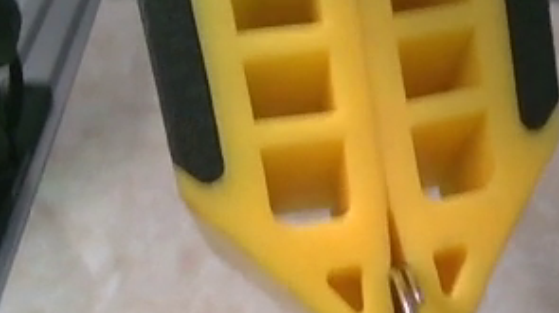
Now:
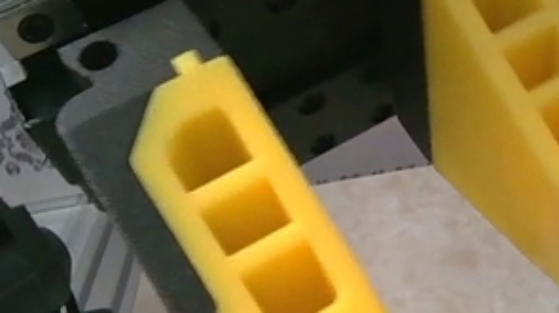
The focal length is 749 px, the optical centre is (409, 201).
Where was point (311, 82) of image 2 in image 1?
moved
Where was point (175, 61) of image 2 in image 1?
moved
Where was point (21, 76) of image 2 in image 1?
moved
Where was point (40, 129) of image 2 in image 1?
moved
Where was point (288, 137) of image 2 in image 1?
moved
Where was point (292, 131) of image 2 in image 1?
moved
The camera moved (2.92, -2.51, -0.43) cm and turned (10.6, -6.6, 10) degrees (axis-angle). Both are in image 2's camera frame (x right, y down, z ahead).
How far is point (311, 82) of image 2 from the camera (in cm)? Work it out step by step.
Match in image 1: it moved, so can't triangulate
Depth by eye ≈ 15.8 cm
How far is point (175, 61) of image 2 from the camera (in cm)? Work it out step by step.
Match in image 1: it moved, so can't triangulate
Depth by eye ≈ 11.3 cm
